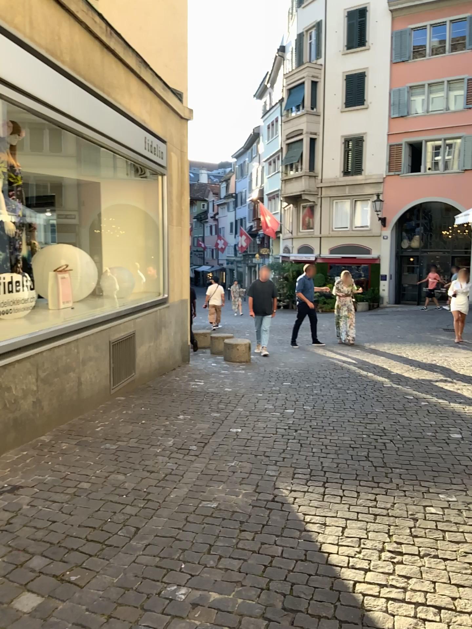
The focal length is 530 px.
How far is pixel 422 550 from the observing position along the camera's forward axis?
266 cm

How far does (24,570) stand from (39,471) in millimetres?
1211

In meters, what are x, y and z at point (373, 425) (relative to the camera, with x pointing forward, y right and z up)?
(4.86, 1.28, -1.09)

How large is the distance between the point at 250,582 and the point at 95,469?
1.64m

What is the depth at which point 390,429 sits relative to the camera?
4.70 m

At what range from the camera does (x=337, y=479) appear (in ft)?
11.8

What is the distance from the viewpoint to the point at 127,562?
8.11 feet

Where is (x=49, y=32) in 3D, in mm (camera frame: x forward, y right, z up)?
(4340, -1536, 2280)

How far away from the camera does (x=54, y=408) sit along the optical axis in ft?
14.8

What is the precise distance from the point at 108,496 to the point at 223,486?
739 mm

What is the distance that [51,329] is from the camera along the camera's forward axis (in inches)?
176

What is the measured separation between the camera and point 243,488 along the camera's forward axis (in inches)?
134

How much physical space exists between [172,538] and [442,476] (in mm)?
2013

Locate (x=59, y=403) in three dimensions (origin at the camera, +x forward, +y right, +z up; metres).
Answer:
(4.59, -1.54, -0.83)

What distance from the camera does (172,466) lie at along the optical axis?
3.76m

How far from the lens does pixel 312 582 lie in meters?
2.35
